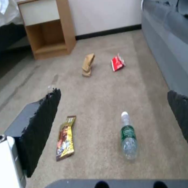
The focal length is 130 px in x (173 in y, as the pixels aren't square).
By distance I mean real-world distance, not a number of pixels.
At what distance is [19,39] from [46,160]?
1.25 meters

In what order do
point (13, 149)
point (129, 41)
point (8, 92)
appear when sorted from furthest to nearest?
point (129, 41), point (8, 92), point (13, 149)

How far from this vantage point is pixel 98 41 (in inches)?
62.27

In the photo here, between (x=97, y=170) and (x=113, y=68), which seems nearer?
(x=97, y=170)

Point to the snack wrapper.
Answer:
[65,138]

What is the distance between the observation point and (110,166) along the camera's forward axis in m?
0.49

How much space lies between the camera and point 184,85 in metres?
0.50

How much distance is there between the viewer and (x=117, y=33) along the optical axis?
166.2cm

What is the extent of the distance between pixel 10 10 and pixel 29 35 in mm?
237

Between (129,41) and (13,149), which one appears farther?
(129,41)

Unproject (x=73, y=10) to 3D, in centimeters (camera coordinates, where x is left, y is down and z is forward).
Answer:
(24.8, -76.4, 161.6)

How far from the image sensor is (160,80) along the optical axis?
2.611 ft

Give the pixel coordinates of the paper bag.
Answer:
[87,64]

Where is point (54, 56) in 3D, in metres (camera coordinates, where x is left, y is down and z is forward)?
(0.438, -0.317, 1.491)

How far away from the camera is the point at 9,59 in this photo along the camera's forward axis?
175.7cm

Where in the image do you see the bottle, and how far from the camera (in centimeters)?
(128, 136), 47.8 centimeters

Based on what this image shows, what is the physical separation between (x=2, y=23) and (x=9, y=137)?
1.40m

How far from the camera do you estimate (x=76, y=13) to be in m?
1.63

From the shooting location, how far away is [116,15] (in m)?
1.58

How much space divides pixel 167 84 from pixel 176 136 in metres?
0.30
